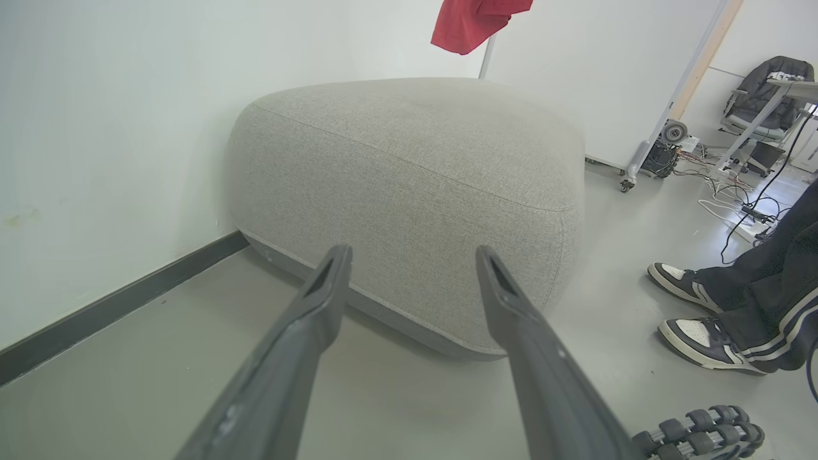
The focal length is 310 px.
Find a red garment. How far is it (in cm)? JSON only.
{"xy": [473, 22], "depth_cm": 39.5}
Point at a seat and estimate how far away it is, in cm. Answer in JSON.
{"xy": [409, 160], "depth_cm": 39.2}
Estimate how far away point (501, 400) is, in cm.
50.7
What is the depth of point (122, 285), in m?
0.467
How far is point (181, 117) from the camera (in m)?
0.447
